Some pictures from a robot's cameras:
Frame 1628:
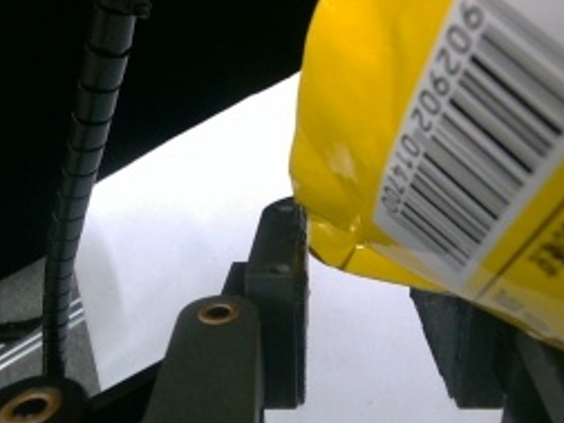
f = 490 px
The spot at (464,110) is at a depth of 2.4in.
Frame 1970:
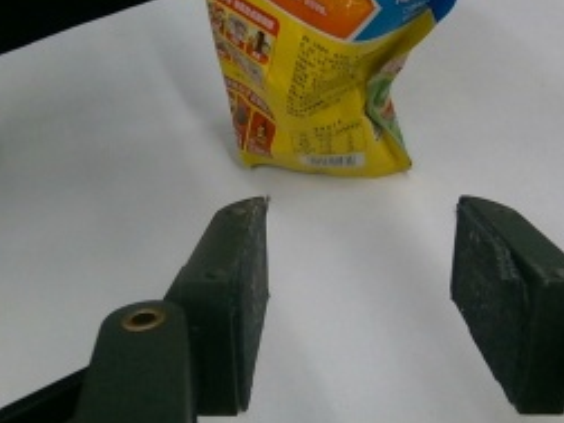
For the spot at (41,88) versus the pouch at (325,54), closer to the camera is the pouch at (325,54).
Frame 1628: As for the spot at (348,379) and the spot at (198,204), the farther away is the spot at (198,204).
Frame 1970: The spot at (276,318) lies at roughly 9.1in from the camera.
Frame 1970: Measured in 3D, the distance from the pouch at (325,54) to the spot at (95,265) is 6.4in.
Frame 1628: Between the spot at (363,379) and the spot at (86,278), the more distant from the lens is the spot at (86,278).
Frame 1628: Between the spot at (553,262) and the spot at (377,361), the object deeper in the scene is the spot at (377,361).
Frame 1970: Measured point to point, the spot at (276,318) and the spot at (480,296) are 6.0in apart.
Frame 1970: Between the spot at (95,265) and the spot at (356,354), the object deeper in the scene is the spot at (95,265).
